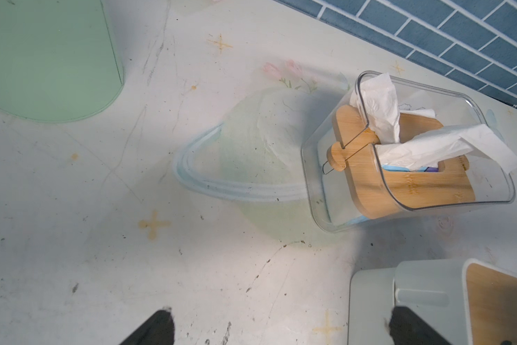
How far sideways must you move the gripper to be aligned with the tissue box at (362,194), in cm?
Right by 7.0 centimeters
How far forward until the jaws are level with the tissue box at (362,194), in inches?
4.4 inches
